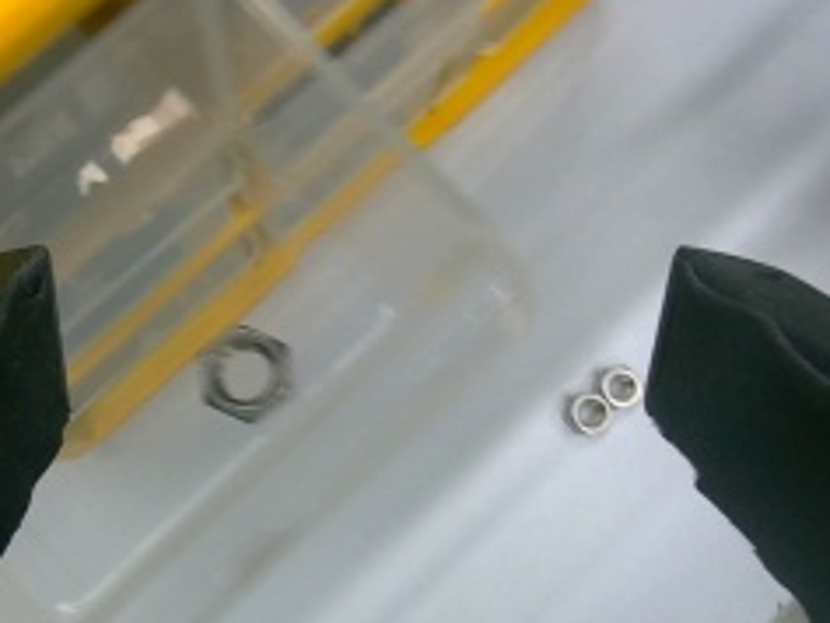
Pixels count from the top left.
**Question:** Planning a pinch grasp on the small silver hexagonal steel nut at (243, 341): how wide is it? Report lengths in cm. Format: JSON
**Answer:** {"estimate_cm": 4.8}

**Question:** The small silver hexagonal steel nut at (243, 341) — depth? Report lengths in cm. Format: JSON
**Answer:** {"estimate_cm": 40.1}

